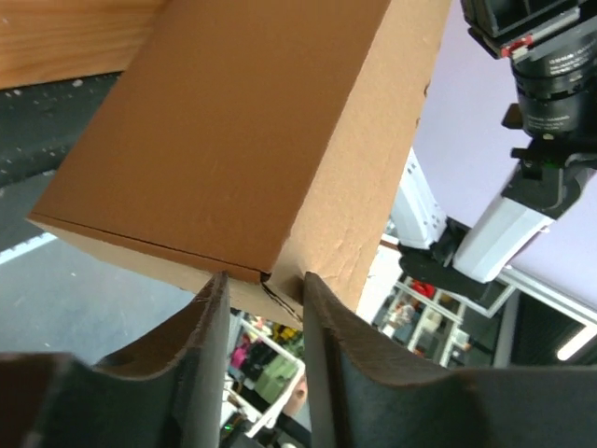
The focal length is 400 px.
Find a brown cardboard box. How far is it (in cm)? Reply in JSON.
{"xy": [229, 173], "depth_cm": 16.4}
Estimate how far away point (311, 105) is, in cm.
16.5
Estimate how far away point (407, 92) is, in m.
0.212
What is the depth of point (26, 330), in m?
0.362
